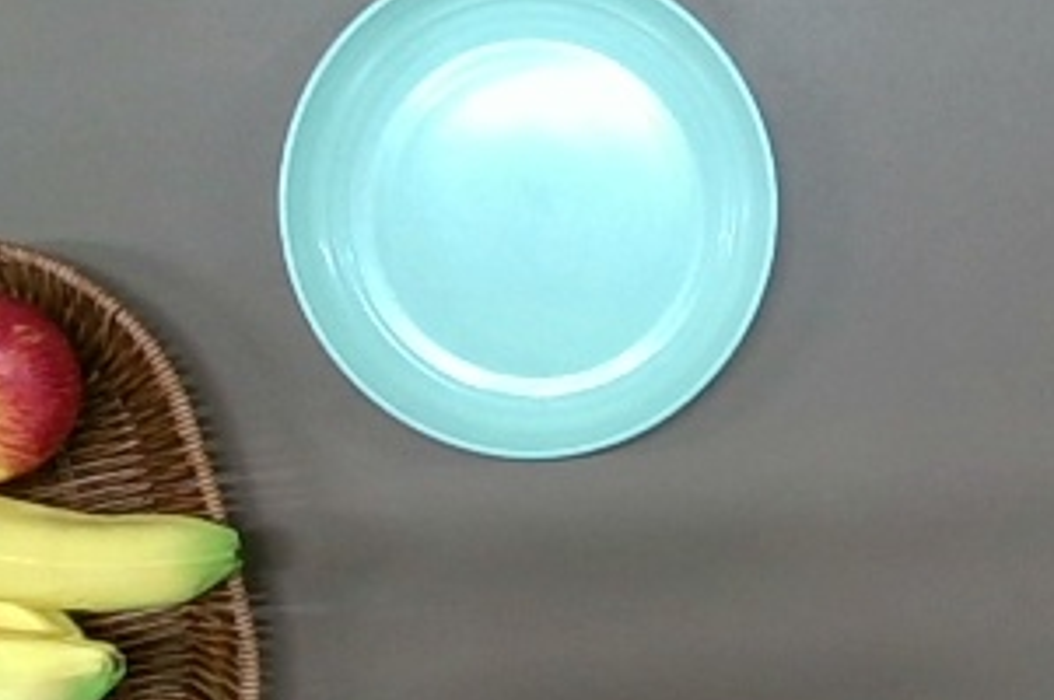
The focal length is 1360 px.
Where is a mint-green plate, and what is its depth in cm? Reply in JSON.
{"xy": [527, 201], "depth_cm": 55.1}
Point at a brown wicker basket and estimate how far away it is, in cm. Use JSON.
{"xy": [138, 456], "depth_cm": 56.6}
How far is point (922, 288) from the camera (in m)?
0.560
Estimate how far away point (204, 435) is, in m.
0.576
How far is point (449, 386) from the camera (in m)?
0.557
